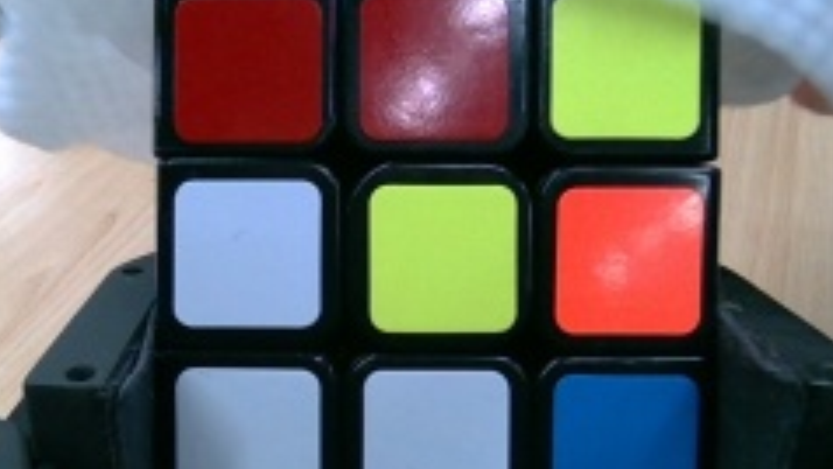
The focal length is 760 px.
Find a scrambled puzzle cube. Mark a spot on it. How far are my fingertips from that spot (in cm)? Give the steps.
Where the fingertips would meet: at (402, 303), depth ≈ 11.2 cm
Scrambled puzzle cube: at (439, 250), depth ≈ 8.0 cm
Forward = object depth - fingertip depth = 8.0 - 11.2 = -3.2 cm
Right of the fingertips ≈ 0.1 cm
Down from the fingertips ≈ -0.6 cm
Total distance = √(forward² + right² + down²) = √((-3.2)² + 0.1² + (-0.6)²) = 3.3 cm
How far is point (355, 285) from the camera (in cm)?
8.1
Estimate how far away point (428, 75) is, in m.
0.08
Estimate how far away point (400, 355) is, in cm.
8.2
